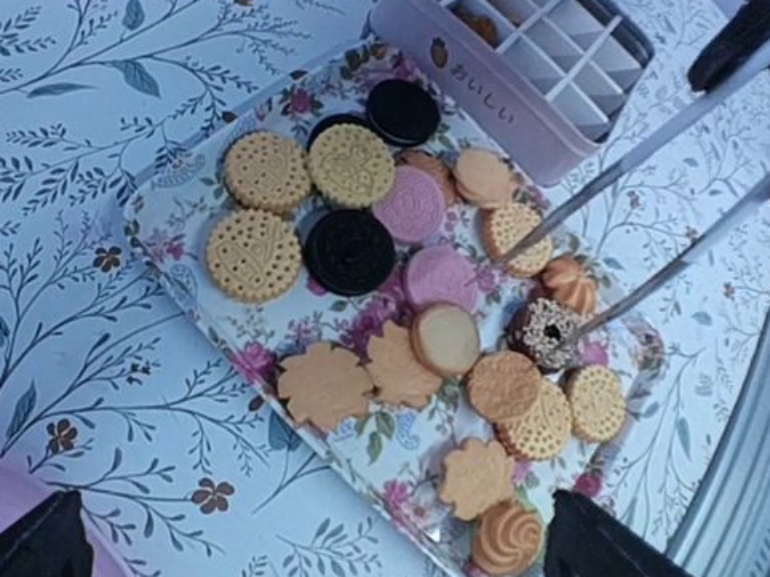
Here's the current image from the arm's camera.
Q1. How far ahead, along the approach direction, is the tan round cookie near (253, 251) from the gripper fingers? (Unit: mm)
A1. about 178 millimetres

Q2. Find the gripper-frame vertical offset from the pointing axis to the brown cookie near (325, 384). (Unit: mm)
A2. 74 millimetres down

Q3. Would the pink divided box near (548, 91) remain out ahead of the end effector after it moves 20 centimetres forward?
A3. yep

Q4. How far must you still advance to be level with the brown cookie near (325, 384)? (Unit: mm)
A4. about 135 millimetres

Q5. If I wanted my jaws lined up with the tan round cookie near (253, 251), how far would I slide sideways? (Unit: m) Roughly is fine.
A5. 0.03 metres to the left

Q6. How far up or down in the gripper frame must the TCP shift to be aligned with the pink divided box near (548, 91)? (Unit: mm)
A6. 45 millimetres up

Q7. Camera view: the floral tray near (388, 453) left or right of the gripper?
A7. right

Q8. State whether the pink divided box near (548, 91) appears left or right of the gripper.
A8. right

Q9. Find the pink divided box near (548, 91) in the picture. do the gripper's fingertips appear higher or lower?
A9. lower

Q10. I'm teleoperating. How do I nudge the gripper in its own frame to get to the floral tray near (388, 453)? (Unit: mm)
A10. 36 millimetres to the right, 114 millimetres down and 128 millimetres forward

